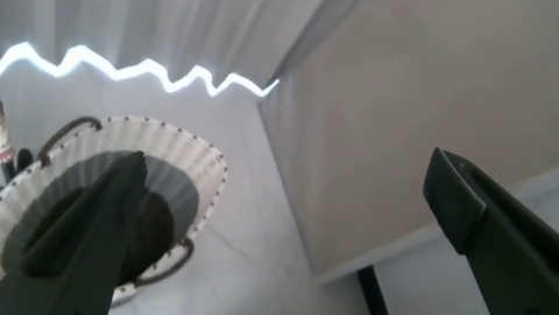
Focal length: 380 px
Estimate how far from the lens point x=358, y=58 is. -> 1.31 m
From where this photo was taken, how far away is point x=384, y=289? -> 1.31 m
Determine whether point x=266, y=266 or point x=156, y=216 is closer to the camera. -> point x=156, y=216
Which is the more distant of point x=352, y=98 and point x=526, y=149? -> point x=352, y=98
